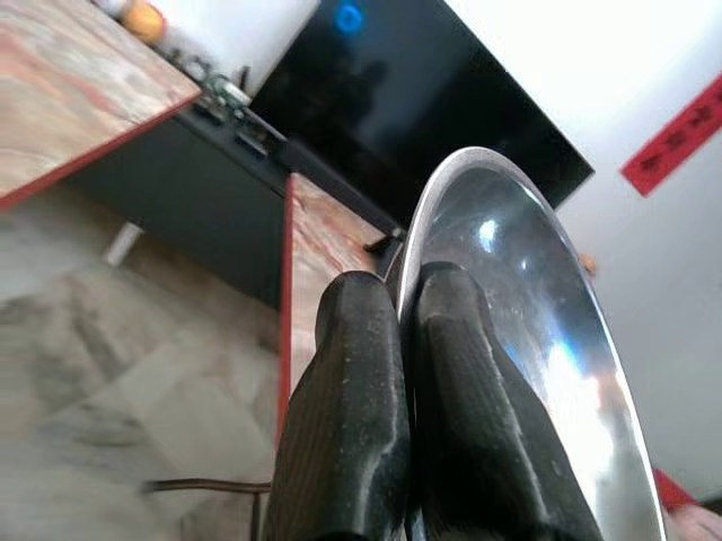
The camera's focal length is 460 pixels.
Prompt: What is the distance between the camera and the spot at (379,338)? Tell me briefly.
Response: Estimated at 7.0 centimetres.

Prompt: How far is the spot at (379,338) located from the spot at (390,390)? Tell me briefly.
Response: Estimated: 1.0 centimetres.

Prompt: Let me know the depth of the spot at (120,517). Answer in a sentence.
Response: Its depth is about 89.8 centimetres.

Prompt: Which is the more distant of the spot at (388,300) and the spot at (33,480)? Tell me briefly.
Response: Looks like the spot at (33,480).

